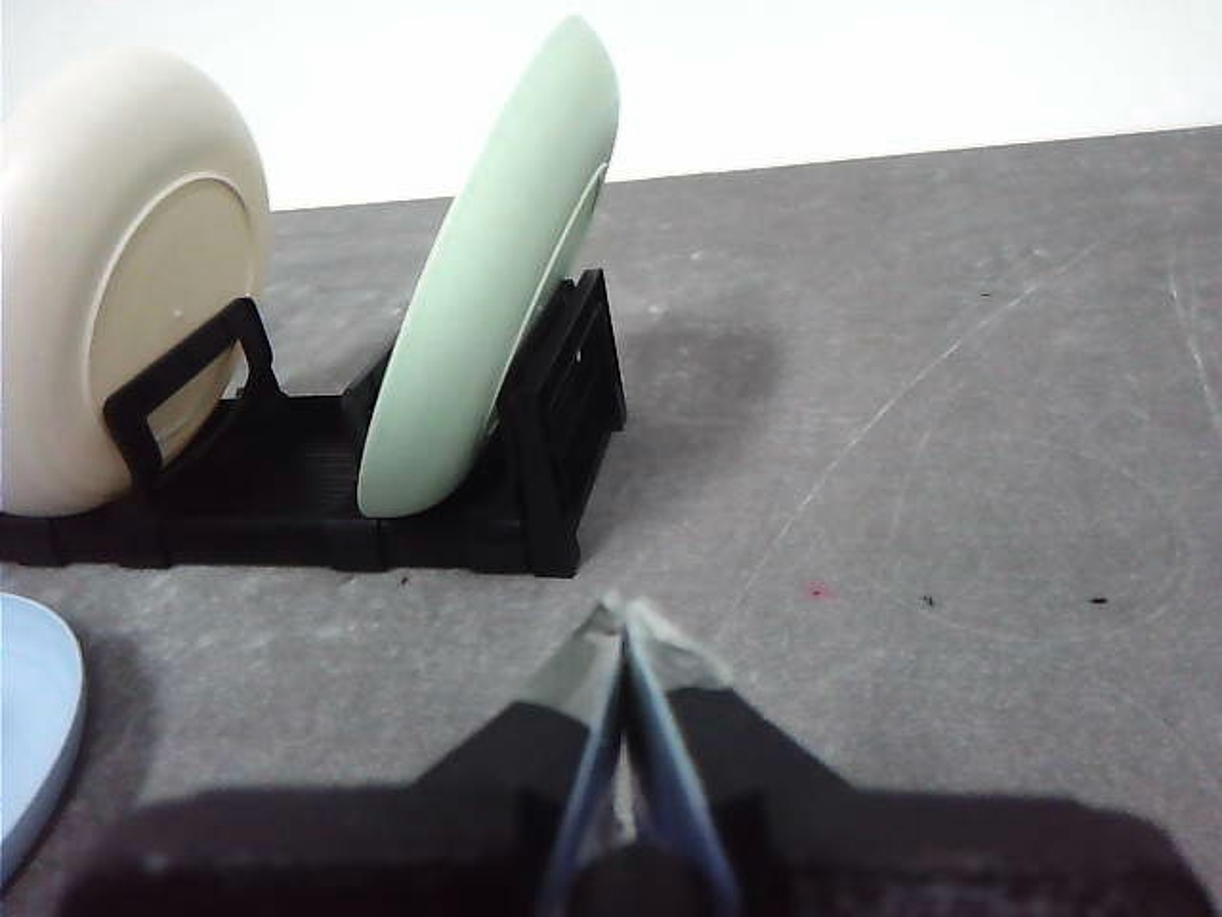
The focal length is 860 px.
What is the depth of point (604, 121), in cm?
28.6
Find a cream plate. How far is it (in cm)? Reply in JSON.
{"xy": [113, 249], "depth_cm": 30.2}
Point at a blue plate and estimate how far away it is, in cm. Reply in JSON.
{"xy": [29, 719], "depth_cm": 29.0}
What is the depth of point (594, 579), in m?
0.32
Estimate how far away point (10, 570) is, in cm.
37.9
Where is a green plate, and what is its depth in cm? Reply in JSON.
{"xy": [487, 287], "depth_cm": 24.2}
